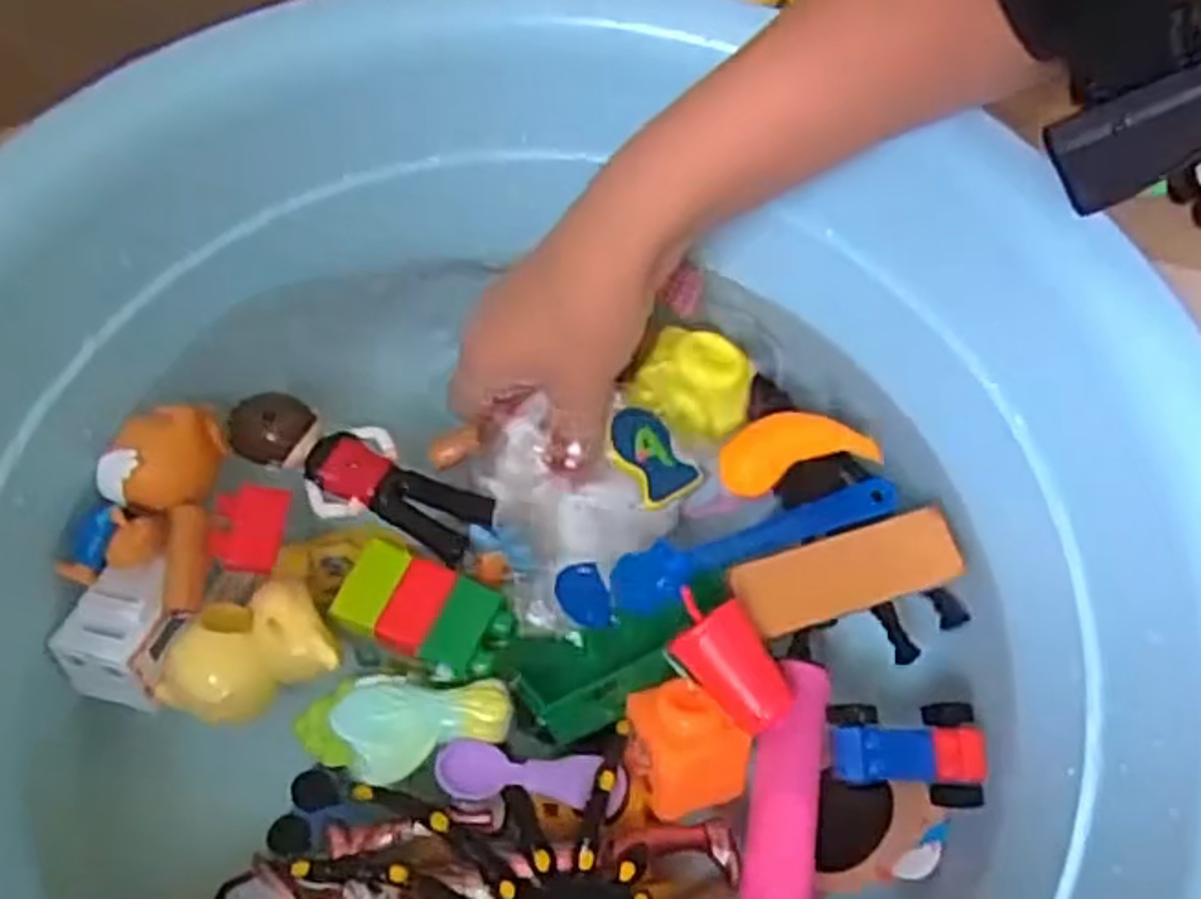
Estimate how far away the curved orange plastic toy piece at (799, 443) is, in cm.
42.1
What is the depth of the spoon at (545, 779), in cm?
37.3
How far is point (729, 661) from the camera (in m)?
0.37
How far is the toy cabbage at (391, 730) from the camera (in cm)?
38.4
